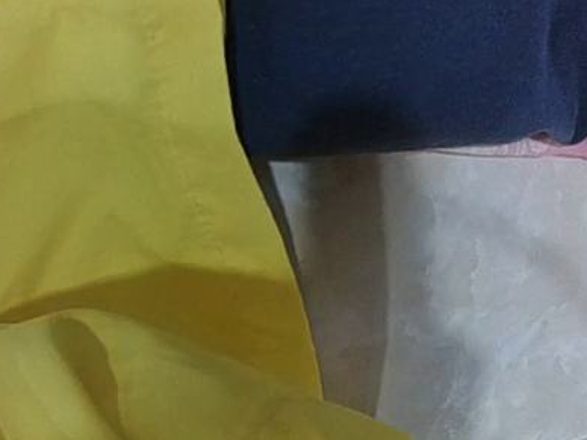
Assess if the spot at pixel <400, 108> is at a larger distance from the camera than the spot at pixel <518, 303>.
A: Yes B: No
B

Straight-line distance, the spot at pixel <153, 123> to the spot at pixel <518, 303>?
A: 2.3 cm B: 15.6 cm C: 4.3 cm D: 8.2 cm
B

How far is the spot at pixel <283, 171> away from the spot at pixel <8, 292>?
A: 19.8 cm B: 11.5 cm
B

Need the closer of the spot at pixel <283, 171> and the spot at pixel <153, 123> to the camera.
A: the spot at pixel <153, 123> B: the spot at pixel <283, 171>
A

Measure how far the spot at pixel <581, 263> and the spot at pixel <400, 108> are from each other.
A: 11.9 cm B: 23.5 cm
A

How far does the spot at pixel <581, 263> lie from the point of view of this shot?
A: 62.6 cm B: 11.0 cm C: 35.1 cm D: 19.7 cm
D

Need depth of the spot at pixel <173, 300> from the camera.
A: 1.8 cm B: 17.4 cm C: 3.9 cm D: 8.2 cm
B

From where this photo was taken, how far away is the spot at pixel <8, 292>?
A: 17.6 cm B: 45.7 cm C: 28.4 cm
A

